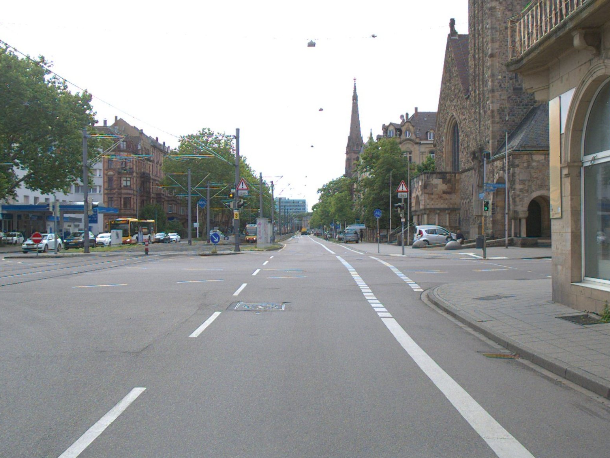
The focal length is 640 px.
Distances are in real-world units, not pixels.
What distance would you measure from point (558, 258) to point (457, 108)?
173 ft

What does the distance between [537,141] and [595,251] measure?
3760cm

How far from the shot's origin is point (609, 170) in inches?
502

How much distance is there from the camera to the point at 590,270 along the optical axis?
11627 mm

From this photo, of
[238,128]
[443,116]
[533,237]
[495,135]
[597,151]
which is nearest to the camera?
[597,151]

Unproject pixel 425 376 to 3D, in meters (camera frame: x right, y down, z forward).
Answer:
(1.34, 1.57, 7.08)

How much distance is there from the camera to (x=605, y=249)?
1170cm

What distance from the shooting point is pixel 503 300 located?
13273mm

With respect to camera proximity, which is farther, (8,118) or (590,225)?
(8,118)

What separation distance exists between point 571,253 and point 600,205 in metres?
0.98

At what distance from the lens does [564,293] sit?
12123mm

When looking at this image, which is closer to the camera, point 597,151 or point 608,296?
point 608,296

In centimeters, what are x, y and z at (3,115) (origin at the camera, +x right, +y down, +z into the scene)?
(-2760, -984, 5875)

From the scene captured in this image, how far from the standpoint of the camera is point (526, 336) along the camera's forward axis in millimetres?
9334

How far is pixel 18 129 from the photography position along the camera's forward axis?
203ft

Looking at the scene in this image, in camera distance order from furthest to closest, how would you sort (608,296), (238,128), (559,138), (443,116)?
(443,116), (238,128), (559,138), (608,296)

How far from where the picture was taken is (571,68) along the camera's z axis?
458 inches

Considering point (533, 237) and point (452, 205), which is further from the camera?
point (452, 205)

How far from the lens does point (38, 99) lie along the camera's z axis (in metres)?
60.5

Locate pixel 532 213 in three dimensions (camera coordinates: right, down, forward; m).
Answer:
(18.98, -1.26, 52.89)

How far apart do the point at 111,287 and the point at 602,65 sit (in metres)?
12.8

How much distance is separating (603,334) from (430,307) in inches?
186

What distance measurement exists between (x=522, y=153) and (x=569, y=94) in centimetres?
3687
